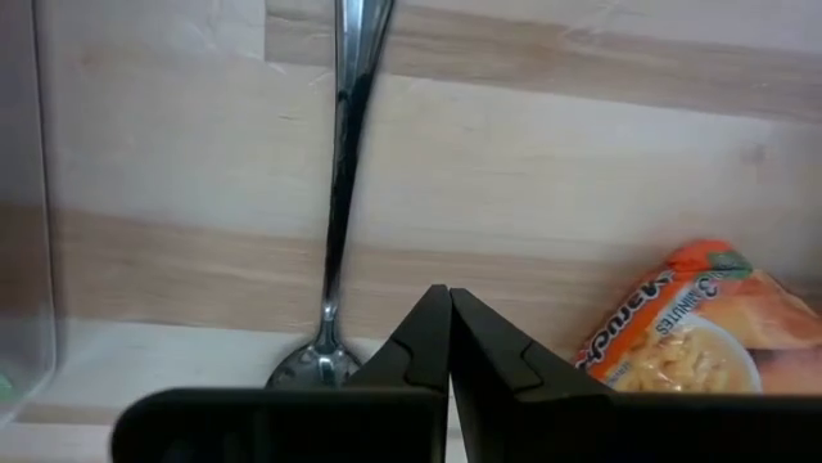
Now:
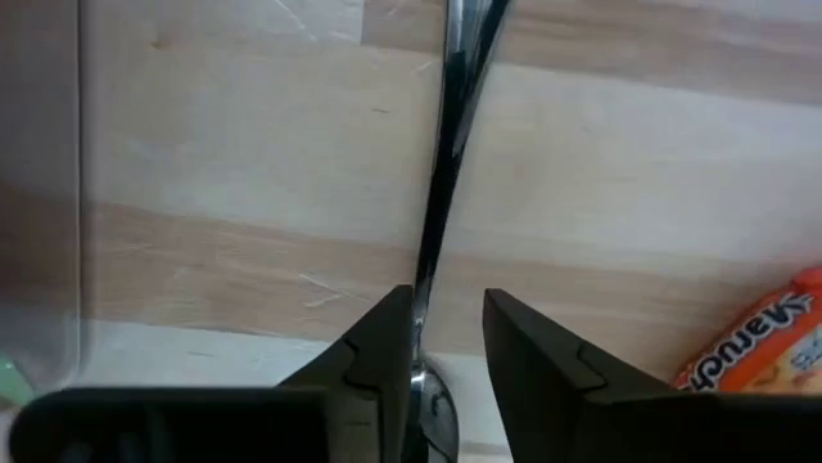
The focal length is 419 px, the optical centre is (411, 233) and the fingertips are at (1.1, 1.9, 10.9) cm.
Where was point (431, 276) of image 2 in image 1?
[339, 267]
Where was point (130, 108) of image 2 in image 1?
[66, 119]
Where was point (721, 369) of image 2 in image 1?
[607, 341]
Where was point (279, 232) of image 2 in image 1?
[206, 229]
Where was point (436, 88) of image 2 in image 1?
[331, 97]
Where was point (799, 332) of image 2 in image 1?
[663, 301]
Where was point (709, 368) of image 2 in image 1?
[599, 341]
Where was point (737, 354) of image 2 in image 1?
[620, 326]
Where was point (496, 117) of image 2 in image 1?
[388, 121]
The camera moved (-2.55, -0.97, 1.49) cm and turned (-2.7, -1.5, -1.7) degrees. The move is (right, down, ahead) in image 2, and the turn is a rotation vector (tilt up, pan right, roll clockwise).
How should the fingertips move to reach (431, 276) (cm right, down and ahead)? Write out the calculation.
In image 1: (339, 267)
Lens distortion: small
With the camera's turn undone = (339, 267) rotated by (2.7, 1.5, 1.7) degrees = (350, 245)
Shift in x = 350 − 431 = -81 px
Pixels from centre = 350 − 411 = -61 px
Depth = (focal length × move right − pixels from centre × move ahead) ÷ shift = (419 × (-2.55) − (-61) × 1.49) ÷ (-81) = (-1068.45 − (-90.89)) ÷ (-81) = -977.56 ÷ (-81) = 12.1 cm
Right of the camera = (x − centre x) × depth ÷ focal length = (431 − 411) × 12.1 ÷ 419 = 0.6 cm
Down from the camera = (y − centre y) × depth ÷ focal length = (276 − 233) × 12.1 ÷ 419 = 1.2 cm
Offset = (right, down, depth) − fingertips = (0.6, 1.2, 12.1) − (1.1, 1.9, 10.9) = (-0.5, -0.7, 1.2) cm
Would closing now pinch that exact spot? maybe
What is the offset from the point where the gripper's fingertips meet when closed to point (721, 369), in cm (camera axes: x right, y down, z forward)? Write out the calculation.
In image 1: (607, 341)
Lens distortion: small
With the camera's turn undone = (607, 341) rotated by (2.7, 1.5, 1.7) degrees = (615, 327)
Shift in x = 615 − 721 = -106 px
Pixels from centre = 615 − 411 = 204 px
Depth = (focal length × move right − pixels from centre × move ahead) ÷ shift = (419 × (-2.55) − 204 × 1.49) ÷ (-106) = (-1068.45 − 303.96) ÷ (-106) = -1372.41 ÷ (-106) = 12.9 cm
Right of the camera ≈ 9.7 cm
Down from the camera ≈ 4.2 cm
Offset = (right, down, depth) − fingertips = (9.7, 4.2, 12.9) − (1.1, 1.9, 10.9) = (8.6, 2.3, 2.0) cm
Would closing now pinch that exact spot? no
